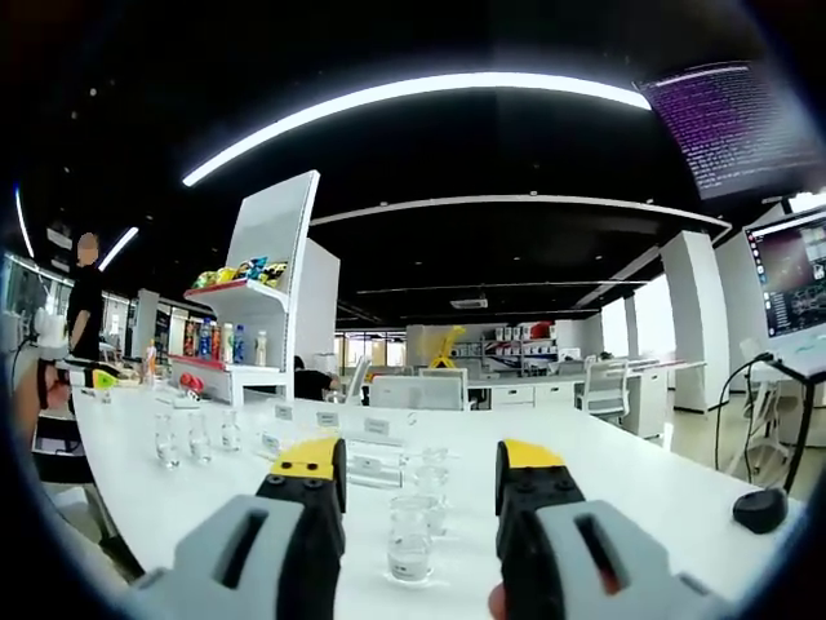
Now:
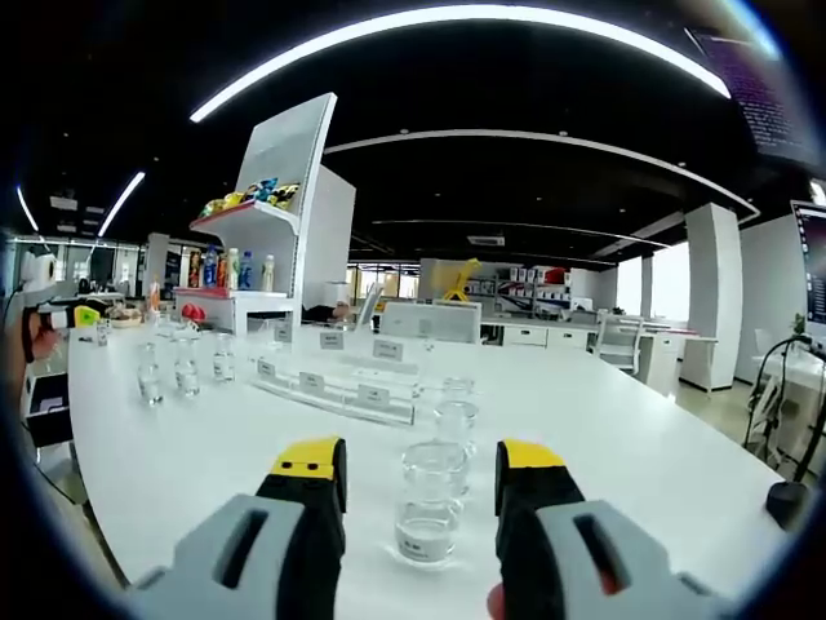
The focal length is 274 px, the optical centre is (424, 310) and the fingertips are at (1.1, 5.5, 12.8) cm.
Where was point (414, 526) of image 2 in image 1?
[402, 553]
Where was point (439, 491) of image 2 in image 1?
[421, 528]
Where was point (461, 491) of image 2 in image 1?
[440, 532]
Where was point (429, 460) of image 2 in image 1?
[411, 506]
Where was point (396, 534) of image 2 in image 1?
[388, 561]
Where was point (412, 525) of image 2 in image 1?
[400, 552]
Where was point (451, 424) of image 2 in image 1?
[428, 483]
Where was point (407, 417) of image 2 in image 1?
[396, 481]
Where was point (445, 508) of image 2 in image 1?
[426, 541]
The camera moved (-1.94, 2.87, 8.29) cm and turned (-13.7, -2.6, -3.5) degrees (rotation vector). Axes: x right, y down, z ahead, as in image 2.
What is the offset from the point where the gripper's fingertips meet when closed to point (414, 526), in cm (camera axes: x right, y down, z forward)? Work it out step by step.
In image 1: (402, 553)
Lens distortion: too large to triangulate
Depth by eye ≈ 13.3 cm
Right of the camera ≈ -0.6 cm
Down from the camera ≈ 13.6 cm
From the fingertips = (right, down, depth) - fingertips = (-0.6, 13.6, 13.3) - (1.1, 5.5, 12.8) = (-1.7, 8.1, 0.5) cm
Would closing now pinch that exact spot? no
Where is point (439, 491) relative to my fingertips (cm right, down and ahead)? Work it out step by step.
In image 1: (421, 528)
Lens distortion: too large to triangulate
Depth by eye ≈ 13.7 cm
Right of the camera ≈ 0.9 cm
Down from the camera ≈ 10.8 cm
From the fingertips = (right, down, depth) - fingertips = (0.9, 10.8, 13.7) - (1.1, 5.5, 12.8) = (-0.2, 5.3, 0.9) cm
Would closing now pinch that exact spot? no
